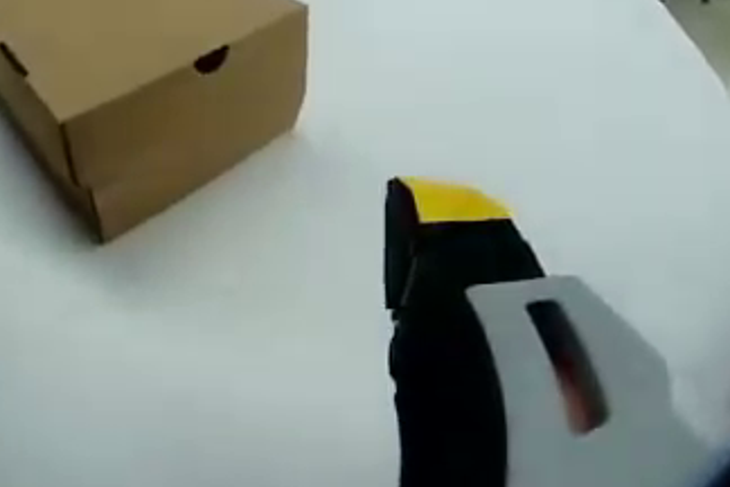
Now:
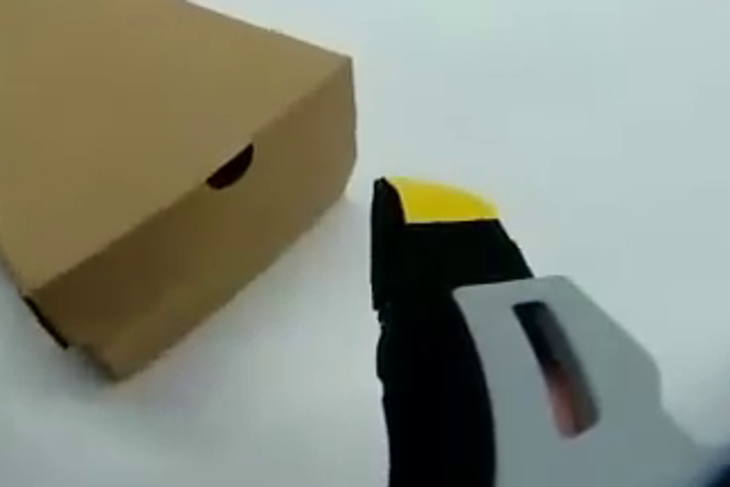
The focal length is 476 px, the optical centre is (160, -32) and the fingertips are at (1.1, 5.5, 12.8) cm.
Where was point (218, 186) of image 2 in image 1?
[201, 71]
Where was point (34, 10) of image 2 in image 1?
out of view
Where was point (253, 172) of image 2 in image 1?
[225, 69]
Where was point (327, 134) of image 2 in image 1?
[284, 66]
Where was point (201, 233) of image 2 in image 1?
[186, 113]
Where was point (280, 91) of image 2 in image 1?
[249, 18]
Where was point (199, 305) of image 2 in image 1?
[177, 187]
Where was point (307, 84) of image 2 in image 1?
[271, 16]
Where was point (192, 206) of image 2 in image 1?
[182, 82]
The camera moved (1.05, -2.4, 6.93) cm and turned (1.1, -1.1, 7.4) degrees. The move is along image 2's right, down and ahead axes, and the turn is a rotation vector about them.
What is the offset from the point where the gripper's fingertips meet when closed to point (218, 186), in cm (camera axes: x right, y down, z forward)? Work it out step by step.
Same point in image 1: (201, 71)
Lens distortion: too large to triangulate
Depth by eye: about 14.9 cm
Right of the camera: about 2.0 cm
Down from the camera: about 7.4 cm
From the fingertips = (right, down, depth) - fingertips = (2.0, 7.4, 14.9) - (1.1, 5.5, 12.8) = (0.9, 1.9, 2.1) cm
Is that point where the fingertips would close? no
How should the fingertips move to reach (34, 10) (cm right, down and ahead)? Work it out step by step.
Same point in image 1: out of view, so can't triangulate
Depth by eye: about 31.3 cm
Right of the camera: about -8.5 cm
Down from the camera: about 2.8 cm
From the fingertips = (right, down, depth) - fingertips = (-8.5, 2.8, 31.3) - (1.1, 5.5, 12.8) = (-9.6, -2.7, 18.5) cm
Is that point where the fingertips would close? no
